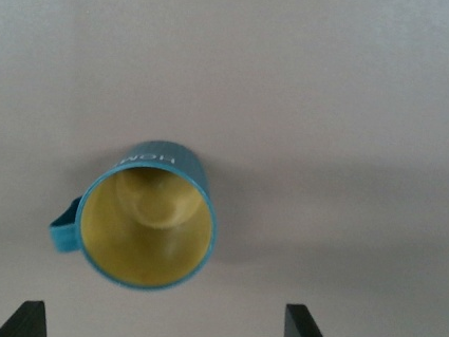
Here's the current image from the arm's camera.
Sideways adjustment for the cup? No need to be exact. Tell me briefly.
The TCP must translate sideways to align with the cup, by 31mm to the left.
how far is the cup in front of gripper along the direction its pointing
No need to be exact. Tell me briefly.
Along the tool axis, the cup sits beyond the tool tip by 173mm.
